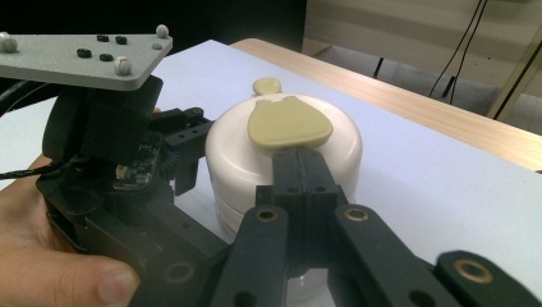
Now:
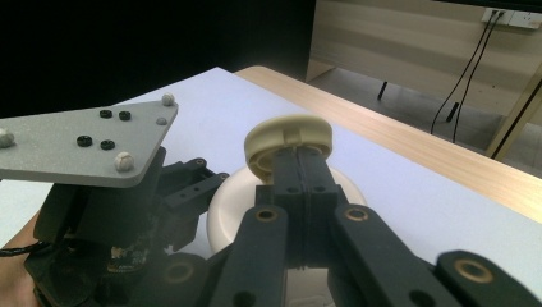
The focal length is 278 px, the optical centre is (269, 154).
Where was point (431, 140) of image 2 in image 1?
[427, 102]
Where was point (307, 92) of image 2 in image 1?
[302, 61]
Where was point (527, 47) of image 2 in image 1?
[523, 16]
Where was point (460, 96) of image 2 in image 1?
[456, 69]
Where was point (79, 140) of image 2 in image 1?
[79, 51]
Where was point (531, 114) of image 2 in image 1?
[526, 83]
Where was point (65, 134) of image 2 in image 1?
[65, 49]
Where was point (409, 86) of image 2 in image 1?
[405, 61]
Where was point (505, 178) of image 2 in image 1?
[499, 133]
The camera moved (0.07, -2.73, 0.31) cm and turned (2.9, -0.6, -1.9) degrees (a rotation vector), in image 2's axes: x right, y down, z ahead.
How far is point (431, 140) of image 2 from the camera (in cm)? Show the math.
Same point in image 1: (427, 102)
Lens distortion: small
Corrected for the turn = (427, 102) rotated by (-2.9, 0.6, 1.9) degrees = (431, 121)
Shift in y = 121 - 140 = -19 px
Pixels from centre = 121 - 154 = -33 px
Depth = (focal length * move down - pixels from centre * move ahead) / shift = (278 * (-2.73) - (-33) * 0.31) / (-19) = (-758.94 - (-10.23)) / (-19) = -748.71 / (-19) = 39.4 cm
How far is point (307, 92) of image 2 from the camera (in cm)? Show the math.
Same point in image 1: (302, 61)
Lens distortion: small
Corrected for the turn = (302, 61) rotated by (-2.9, 0.6, 1.9) degrees = (307, 77)
Shift in y = 77 - 92 = -15 px
Pixels from centre = 77 - 154 = -77 px
Depth = (focal length * move down - pixels from centre * move ahead) / shift = (278 * (-2.73) - (-77) * 0.31) / (-15) = (-758.94 - (-23.87)) / (-15) = -735.07 / (-15) = 49.0 cm
